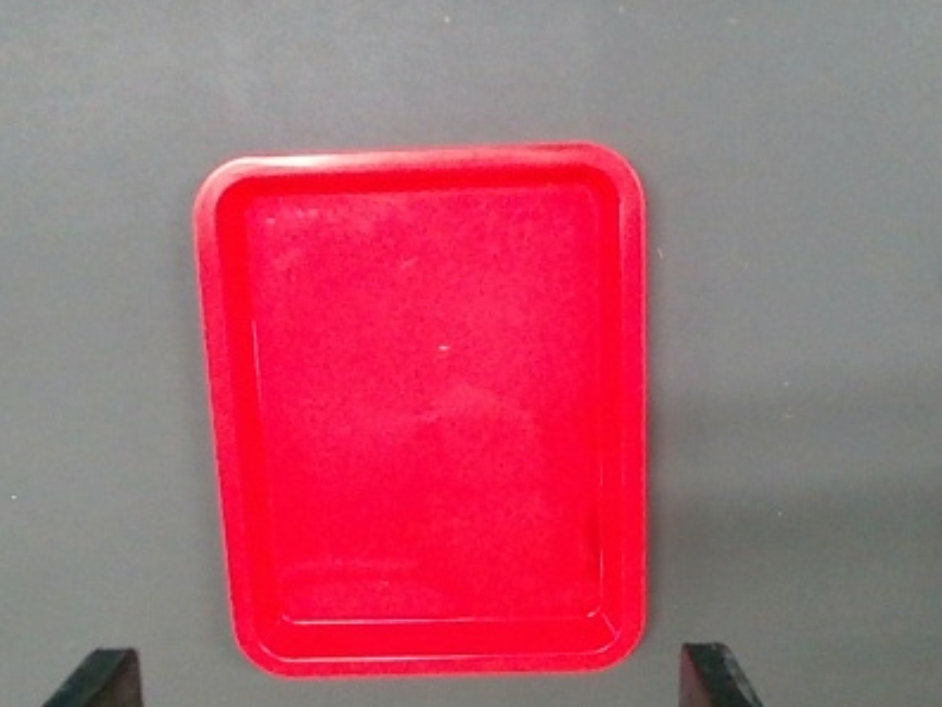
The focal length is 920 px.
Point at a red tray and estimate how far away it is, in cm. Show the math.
Position in the image: (425, 314)
Opposite edges: (416, 152), (440, 671)
Span in pixels = sqrt((440 - 416)^2 + (671 - 152)^2) = 520 px
Physical span ≈ 33.7 cm
Depth = focal length * physical span / span in pixels = 920 * 33.7 / 520 = 59.6 cm
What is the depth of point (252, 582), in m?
0.603
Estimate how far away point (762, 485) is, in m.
0.598
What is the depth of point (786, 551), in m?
0.607
